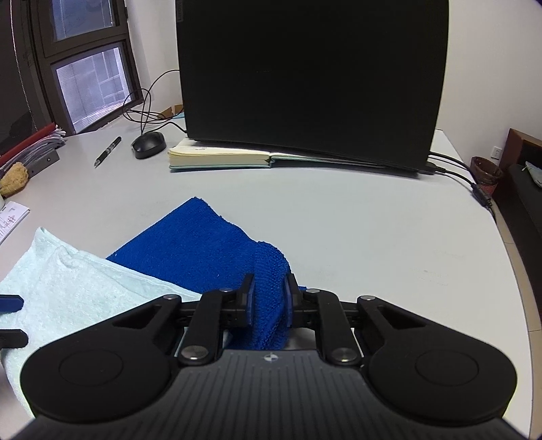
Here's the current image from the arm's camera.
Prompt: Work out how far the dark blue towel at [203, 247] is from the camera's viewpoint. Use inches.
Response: The dark blue towel at [203, 247] sits about 7.3 inches away.

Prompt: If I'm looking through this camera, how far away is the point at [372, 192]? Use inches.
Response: I'd say 9.9 inches.

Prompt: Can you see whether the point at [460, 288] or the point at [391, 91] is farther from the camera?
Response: Farther: the point at [391, 91]

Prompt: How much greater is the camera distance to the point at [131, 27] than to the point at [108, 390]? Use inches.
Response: 43.9 inches, approximately.

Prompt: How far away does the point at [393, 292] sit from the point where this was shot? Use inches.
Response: 6.3 inches, roughly.

